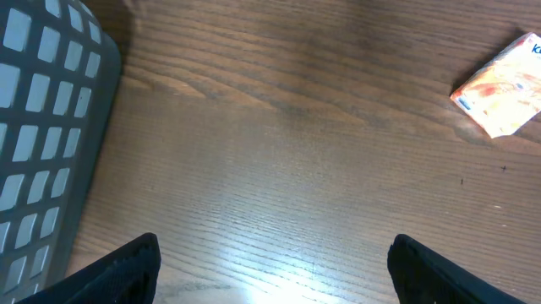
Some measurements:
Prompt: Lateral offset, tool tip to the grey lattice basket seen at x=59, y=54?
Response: 156 millimeters left.

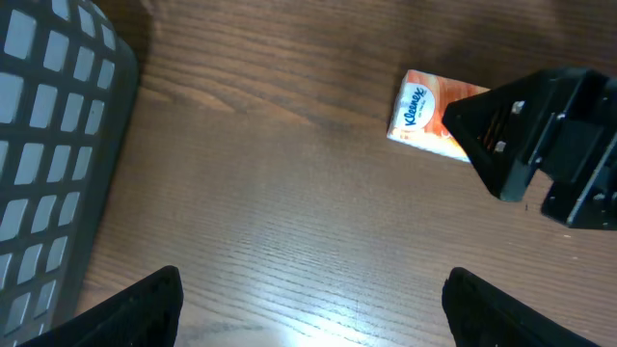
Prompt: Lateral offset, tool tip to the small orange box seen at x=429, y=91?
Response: 89 millimeters right.

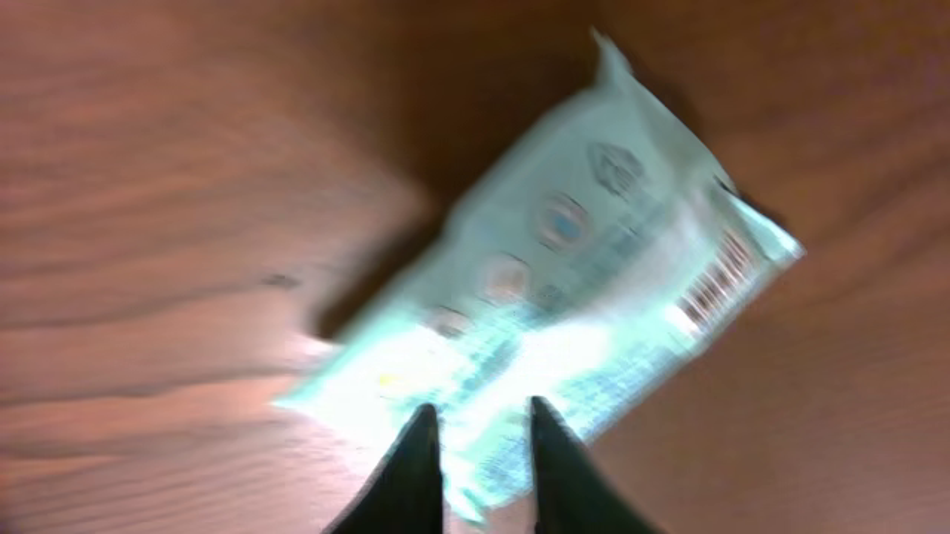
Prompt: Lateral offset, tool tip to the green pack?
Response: 33 millimeters right.

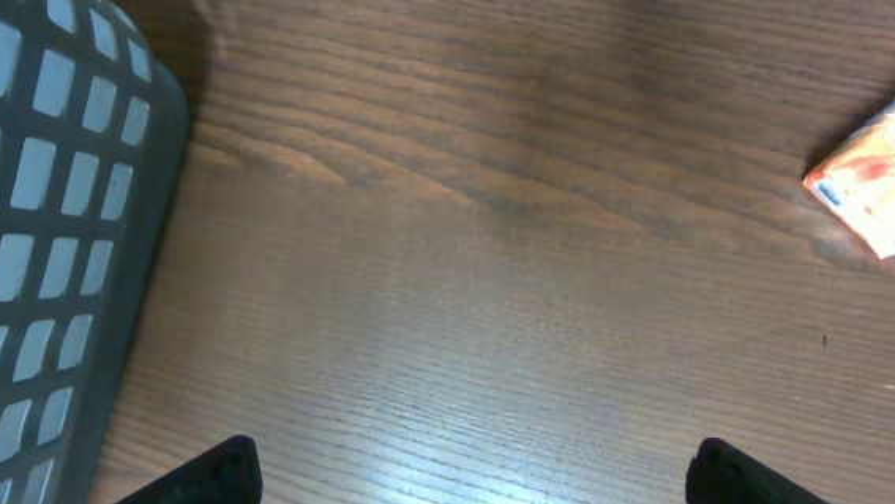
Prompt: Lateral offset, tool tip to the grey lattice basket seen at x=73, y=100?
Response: 155 millimeters left.

